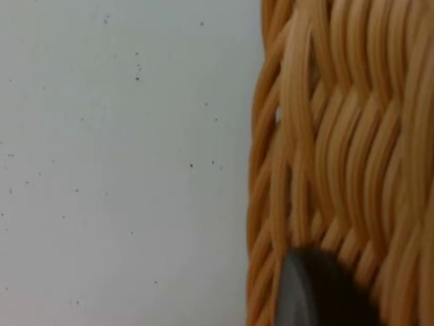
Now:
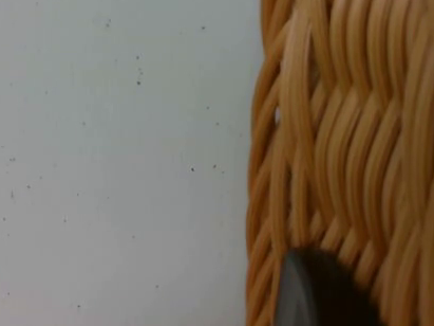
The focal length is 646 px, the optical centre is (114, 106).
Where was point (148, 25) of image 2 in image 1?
[147, 22]
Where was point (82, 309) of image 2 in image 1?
[81, 306]
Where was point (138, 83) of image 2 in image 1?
[138, 80]
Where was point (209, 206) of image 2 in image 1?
[209, 204]
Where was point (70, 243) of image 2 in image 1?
[69, 241]
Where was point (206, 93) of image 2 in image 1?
[206, 90]
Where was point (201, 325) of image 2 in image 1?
[200, 323]
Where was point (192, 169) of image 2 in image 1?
[192, 167]
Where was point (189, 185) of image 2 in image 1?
[189, 183]
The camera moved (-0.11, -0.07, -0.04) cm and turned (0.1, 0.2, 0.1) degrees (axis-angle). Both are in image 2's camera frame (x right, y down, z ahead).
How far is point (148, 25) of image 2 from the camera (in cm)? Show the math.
In image 1: (147, 22)
Lens distortion: small
With the camera's turn undone = (147, 22) rotated by (-0.1, -0.2, -0.1) degrees = (145, 23)
Shift in x = 145 - 148 = -3 px, too small to triangulate
Depth ≈ 21.4 cm
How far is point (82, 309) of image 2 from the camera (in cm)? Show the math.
In image 1: (81, 306)
Lens distortion: small
With the camera's turn undone = (81, 306) rotated by (-0.1, -0.2, -0.1) degrees = (79, 307)
Shift in x = 79 - 82 = -3 px, too small to triangulate
Depth ≈ 21.3 cm
